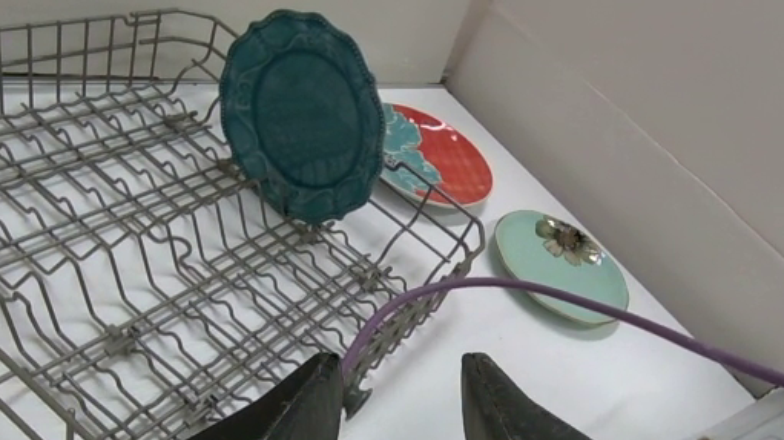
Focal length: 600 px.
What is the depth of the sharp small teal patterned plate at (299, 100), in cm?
56.6
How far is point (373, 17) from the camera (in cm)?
87.0
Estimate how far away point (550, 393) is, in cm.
64.0
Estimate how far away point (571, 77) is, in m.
0.922
